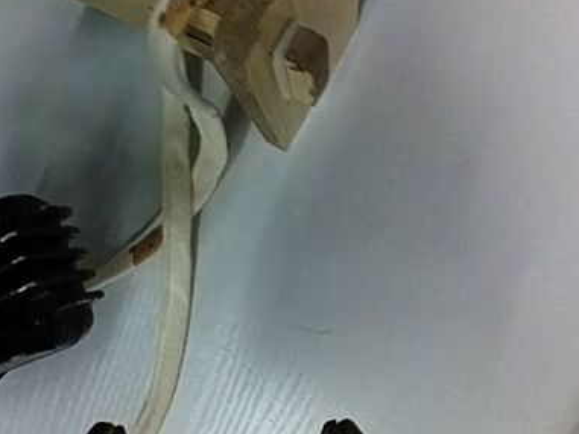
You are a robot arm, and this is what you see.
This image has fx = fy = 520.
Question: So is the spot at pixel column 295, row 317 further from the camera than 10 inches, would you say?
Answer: no

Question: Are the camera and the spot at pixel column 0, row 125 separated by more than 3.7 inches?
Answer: yes

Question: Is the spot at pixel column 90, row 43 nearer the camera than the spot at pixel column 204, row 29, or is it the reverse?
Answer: spot at pixel column 204, row 29

